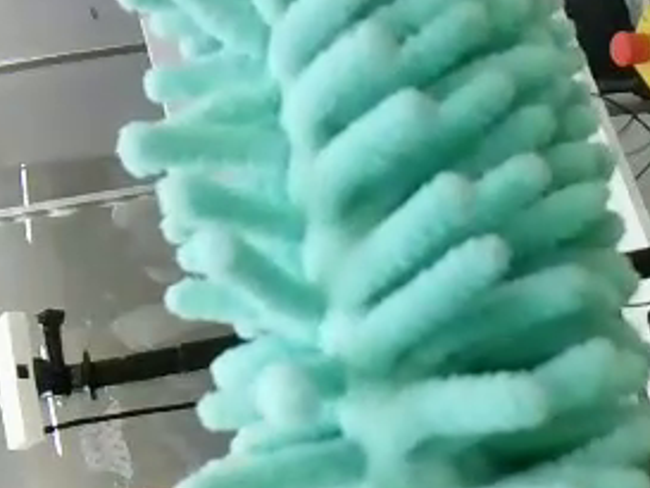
farther one between point [94, 127] and point [86, 467]: point [94, 127]
point [32, 67] z-depth (centimeters): 305.8
3D dist point [86, 467] to point [32, 67] (centimeters): 147.9
viewer distance to point [475, 432] (centimeters): 9.8
distance between point [94, 127] and point [532, 329] (centimeters): 306.4
point [546, 458] z-depth (centimeters): 10.2
